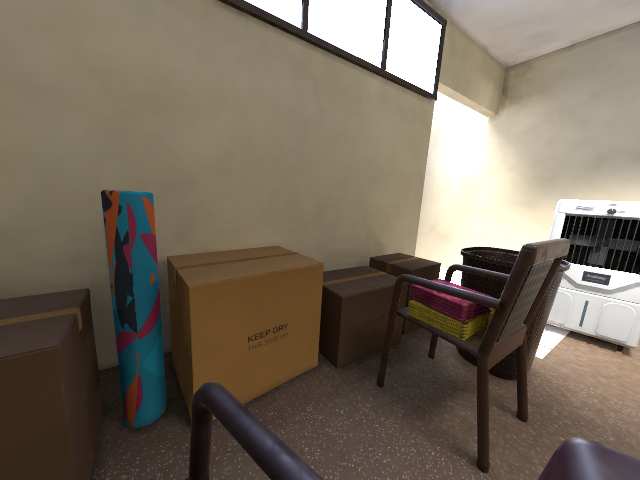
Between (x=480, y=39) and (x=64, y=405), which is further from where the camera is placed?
(x=480, y=39)

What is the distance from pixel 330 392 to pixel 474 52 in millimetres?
3500

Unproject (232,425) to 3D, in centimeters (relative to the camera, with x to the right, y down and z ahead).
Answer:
(-12.6, 26.7, 34.2)

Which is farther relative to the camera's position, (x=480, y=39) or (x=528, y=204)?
(x=528, y=204)

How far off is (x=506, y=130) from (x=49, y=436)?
4.327 meters

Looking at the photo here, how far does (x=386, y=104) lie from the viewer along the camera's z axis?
2013mm

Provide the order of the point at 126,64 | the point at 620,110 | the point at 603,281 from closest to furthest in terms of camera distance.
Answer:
the point at 126,64
the point at 603,281
the point at 620,110

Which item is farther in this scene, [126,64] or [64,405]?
[126,64]

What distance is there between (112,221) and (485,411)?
1.491 m

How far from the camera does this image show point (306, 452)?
91.2cm

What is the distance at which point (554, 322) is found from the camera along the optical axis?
189.2 cm

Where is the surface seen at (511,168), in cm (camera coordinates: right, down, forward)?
(240.2, -89.7, 297.6)

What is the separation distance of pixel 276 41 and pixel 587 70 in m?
3.180

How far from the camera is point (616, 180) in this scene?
2293 mm

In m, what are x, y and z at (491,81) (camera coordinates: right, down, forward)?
(2.056, -1.900, 2.843)

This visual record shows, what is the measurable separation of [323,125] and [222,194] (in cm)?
87.8

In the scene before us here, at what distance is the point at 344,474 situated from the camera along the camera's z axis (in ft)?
2.778

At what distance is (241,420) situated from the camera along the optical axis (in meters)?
0.343

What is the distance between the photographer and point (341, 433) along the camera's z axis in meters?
0.994

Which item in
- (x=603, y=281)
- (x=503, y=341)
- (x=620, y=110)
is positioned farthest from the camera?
(x=620, y=110)

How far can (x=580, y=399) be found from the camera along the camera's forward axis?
1248 millimetres

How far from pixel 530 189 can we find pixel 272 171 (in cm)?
309.8

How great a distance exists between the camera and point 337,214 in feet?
6.351
